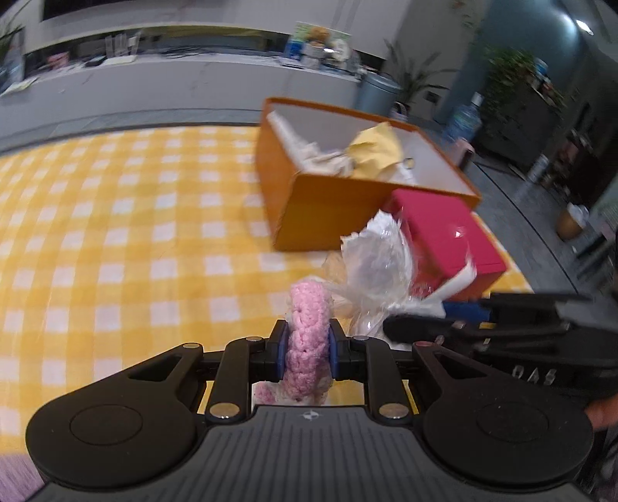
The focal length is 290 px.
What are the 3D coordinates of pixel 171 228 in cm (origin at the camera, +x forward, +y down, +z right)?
(32.1, -3.5, -16.9)

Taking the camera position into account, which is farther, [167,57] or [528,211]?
[528,211]

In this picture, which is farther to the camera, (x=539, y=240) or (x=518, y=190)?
(x=518, y=190)

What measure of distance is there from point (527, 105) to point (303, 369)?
10.489 feet

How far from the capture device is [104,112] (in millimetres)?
1170

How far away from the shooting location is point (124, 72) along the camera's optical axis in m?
1.054

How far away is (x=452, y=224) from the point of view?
281 millimetres

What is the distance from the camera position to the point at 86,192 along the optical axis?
12.36 inches

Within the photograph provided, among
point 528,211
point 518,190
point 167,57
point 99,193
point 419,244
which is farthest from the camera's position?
point 518,190

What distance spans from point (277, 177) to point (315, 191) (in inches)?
2.46

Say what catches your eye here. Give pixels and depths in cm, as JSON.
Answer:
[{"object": "yellow checked cloth", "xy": [116, 232], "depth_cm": 29.2}, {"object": "orange box", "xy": [321, 209], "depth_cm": 30.5}]

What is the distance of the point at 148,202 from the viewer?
1.104ft

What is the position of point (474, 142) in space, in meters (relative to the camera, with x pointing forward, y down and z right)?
(2.388, -1.155, 1.647)

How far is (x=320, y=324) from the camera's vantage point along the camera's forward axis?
0.129 m

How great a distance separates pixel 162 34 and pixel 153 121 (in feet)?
2.013

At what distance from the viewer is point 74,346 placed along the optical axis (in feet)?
0.640

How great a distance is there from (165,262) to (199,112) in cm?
146.9

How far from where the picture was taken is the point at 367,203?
31.2 cm
